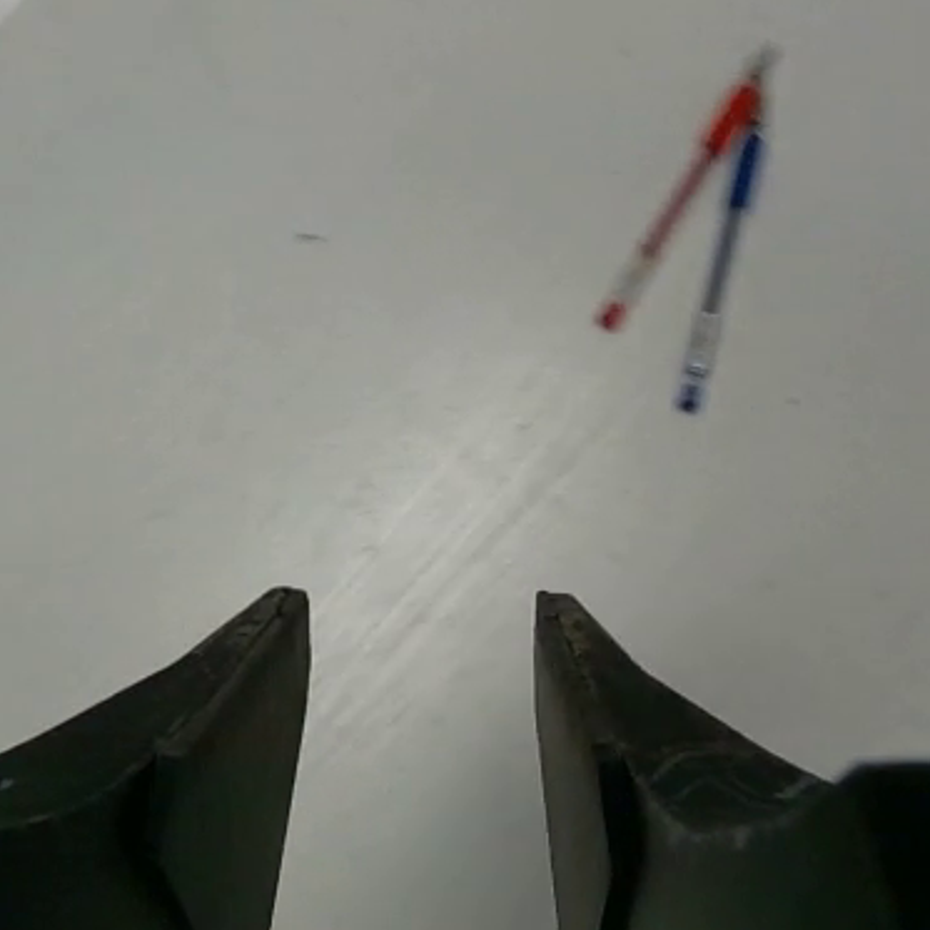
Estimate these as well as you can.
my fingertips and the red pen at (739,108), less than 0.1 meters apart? No
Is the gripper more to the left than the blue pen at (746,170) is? Yes
